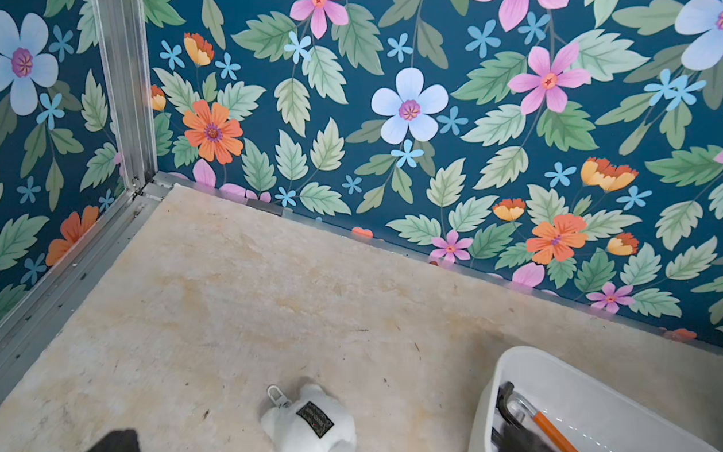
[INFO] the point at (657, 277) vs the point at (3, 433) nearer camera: The point at (3, 433)
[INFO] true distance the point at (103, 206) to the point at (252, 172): 0.209 m
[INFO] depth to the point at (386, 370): 0.424 m
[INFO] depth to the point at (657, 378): 0.538 m
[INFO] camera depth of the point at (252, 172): 0.548 m
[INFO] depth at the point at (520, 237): 0.557 m
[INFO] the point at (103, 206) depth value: 0.503 m
